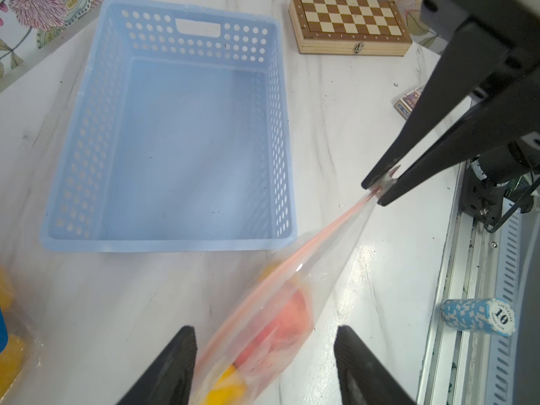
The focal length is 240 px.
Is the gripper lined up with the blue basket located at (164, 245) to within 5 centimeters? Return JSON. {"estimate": false}
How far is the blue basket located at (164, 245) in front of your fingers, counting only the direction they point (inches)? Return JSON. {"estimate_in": 5.3}
